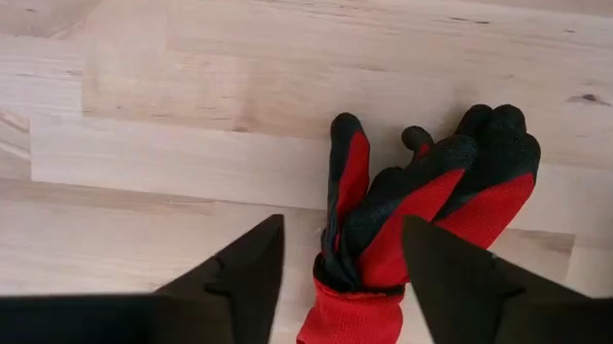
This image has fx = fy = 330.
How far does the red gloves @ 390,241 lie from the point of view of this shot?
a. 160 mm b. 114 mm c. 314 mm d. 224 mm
a

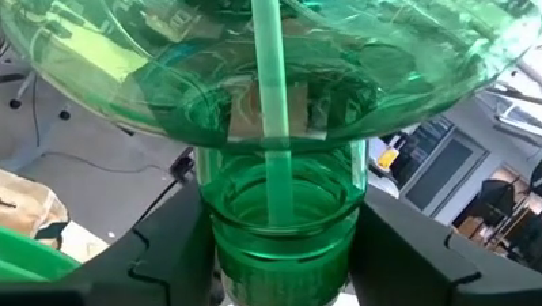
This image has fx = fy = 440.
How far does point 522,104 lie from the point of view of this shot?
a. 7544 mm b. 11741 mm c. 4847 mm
c

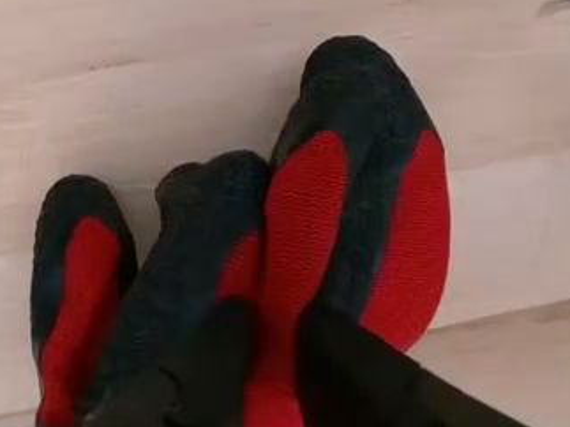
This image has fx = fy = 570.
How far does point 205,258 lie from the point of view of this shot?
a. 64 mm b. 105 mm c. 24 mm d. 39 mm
b

